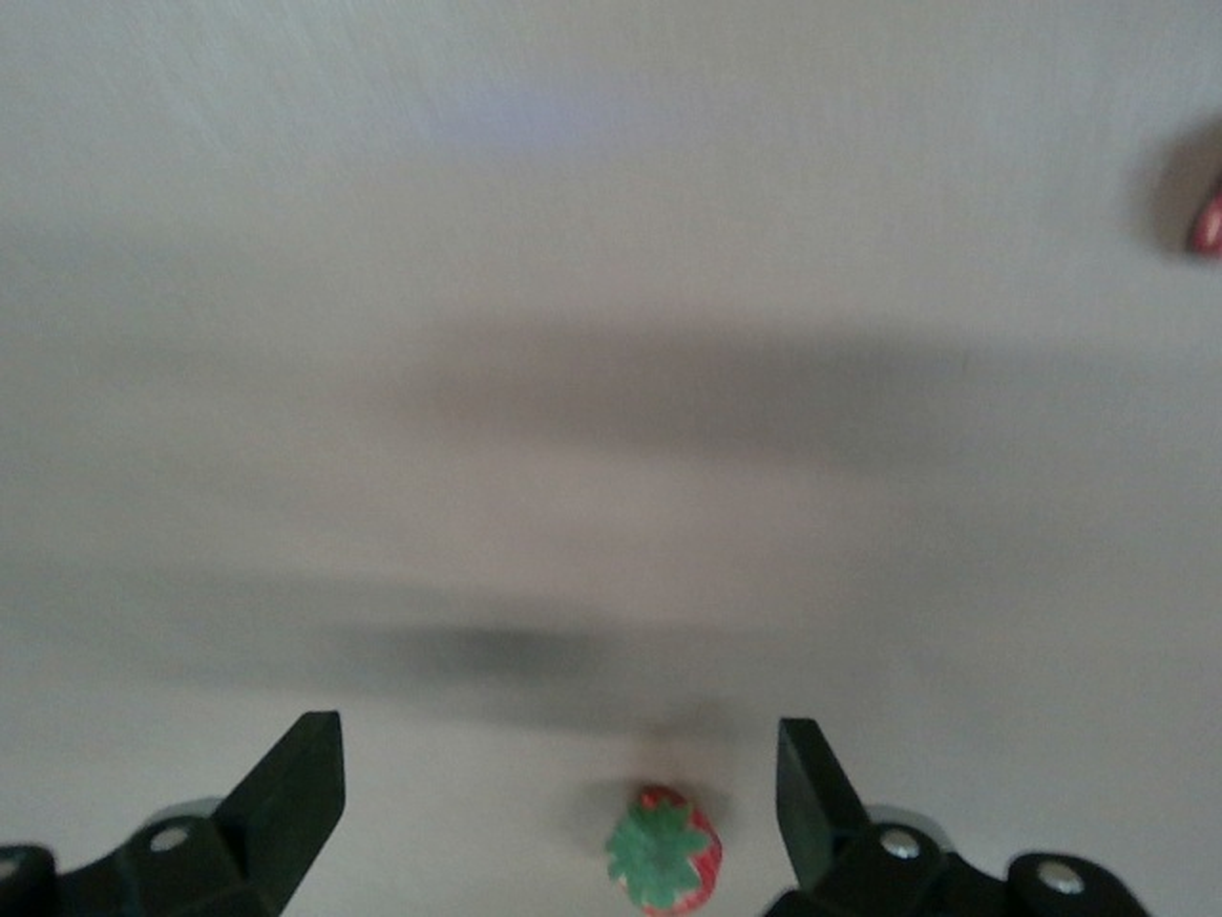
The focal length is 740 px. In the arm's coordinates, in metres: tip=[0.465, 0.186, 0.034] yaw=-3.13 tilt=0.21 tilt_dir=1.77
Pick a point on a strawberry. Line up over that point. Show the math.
Strawberry: pixel (663, 849)
Spot straight below the gripper: (568, 634)
Gap right in the picture ≈ 0.024 m
Gap up in the picture ≈ -0.058 m
Picture right, in the arm's axes = (cos(yaw), sin(yaw)) = (cos(-3.13), sin(-3.13)) = (-1.000, -0.012)
Picture up, in the arm's axes = (-sin(yaw), cos(yaw)) = (0.012, -1.000)
Move = gap right · picture right + gap up · picture up = 0.024 · (-1.000, -0.012) + (-0.058) · (0.012, -1.000) = (-0.025, 0.058) m
New position = tip + move = (0.465, 0.186) + (-0.025, 0.058) = (0.440, 0.244) m
Distance to move = √((-0.025)² + 0.058²) = 0.063 m
Lined up before the move (within 0.02 m)? 0.063 ≥ 0.02, so no
